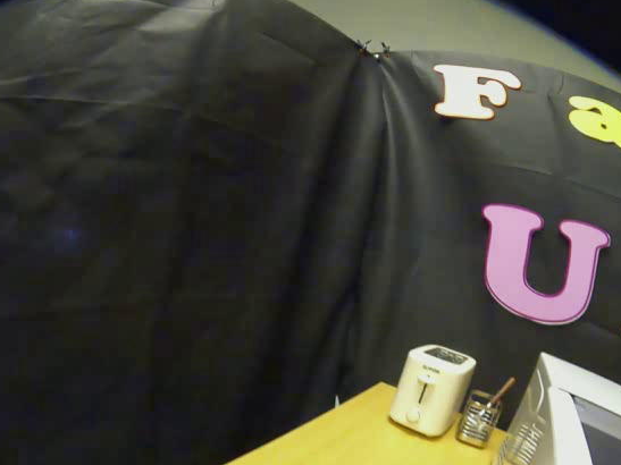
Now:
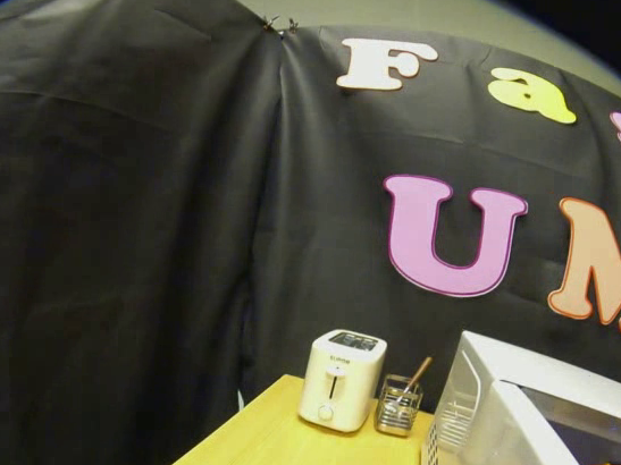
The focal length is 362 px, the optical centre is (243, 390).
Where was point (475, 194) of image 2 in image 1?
[563, 225]
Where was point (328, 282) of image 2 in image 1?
[428, 301]
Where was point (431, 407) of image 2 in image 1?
[506, 424]
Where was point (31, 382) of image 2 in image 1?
[162, 357]
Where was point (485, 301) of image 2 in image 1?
[568, 329]
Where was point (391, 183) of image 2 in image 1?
[488, 211]
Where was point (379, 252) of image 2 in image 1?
[476, 276]
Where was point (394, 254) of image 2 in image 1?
[490, 280]
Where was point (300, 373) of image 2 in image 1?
[394, 381]
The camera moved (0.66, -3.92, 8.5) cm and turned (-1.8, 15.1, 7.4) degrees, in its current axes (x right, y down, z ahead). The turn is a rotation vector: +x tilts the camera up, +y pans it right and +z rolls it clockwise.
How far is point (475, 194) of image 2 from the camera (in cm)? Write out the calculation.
Same point in image 1: (563, 225)
Lens distortion: too large to triangulate
Depth ≈ 53.7 cm
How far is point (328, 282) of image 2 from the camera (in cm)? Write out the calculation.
Same point in image 1: (428, 301)
Lens distortion: too large to triangulate
Depth ≈ 79.1 cm
